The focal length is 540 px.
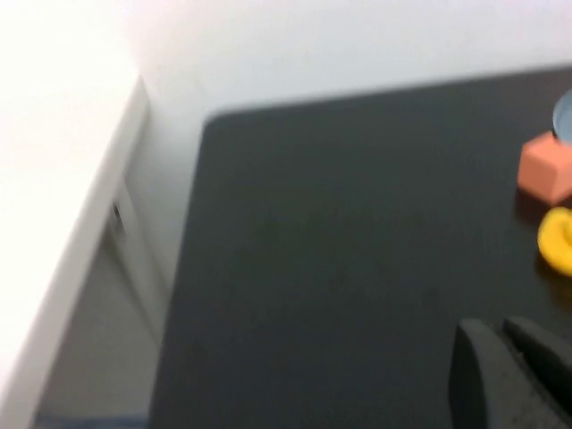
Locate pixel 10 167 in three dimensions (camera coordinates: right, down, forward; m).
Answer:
(-0.283, -0.053, 0.558)

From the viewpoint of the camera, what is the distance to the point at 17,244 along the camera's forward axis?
0.449 meters

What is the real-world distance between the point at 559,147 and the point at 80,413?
3.558 feet

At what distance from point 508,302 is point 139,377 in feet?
2.924

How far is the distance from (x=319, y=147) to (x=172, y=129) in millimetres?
248

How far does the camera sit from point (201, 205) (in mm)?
562

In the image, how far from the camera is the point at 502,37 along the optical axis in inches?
27.71

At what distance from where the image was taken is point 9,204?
503 millimetres

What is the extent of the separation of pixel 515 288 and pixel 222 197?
0.295 metres

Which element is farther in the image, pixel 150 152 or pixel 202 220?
pixel 150 152

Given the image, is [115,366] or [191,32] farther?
[115,366]

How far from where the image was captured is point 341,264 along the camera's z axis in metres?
0.465

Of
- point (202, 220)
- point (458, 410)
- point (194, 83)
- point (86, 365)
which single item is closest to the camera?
point (458, 410)

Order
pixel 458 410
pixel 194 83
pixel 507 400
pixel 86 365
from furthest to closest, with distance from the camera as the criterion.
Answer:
pixel 86 365 > pixel 194 83 > pixel 458 410 > pixel 507 400

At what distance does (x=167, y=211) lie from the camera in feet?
2.810

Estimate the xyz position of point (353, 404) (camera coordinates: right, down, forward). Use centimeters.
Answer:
(4.3, 12.1, 35.8)

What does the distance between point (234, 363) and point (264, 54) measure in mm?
445

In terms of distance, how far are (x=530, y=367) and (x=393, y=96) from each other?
654mm

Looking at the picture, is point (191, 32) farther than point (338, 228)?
Yes

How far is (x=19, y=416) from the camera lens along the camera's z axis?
33.6cm

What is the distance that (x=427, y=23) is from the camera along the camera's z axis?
2.260 feet

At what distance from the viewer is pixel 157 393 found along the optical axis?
37.9cm

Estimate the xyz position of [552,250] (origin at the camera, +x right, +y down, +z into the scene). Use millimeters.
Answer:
(207, 24, 430)
